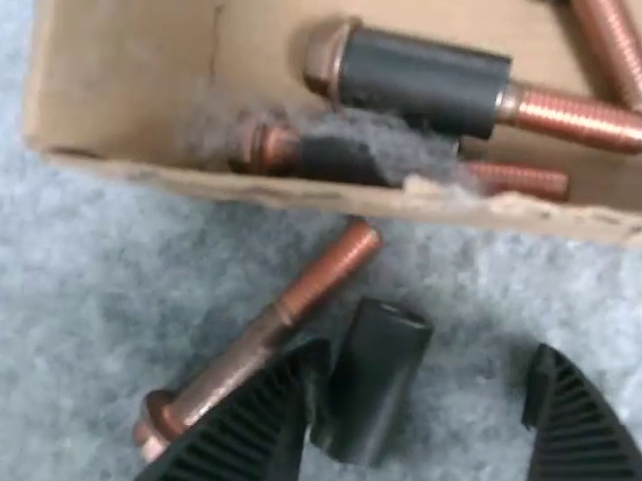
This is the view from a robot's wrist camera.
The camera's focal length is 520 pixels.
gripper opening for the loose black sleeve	1.7 centimeters.
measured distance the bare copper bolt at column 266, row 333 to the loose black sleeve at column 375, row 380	2.8 centimeters.
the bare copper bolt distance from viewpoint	12.4 centimeters.
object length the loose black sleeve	3.7 centimeters.
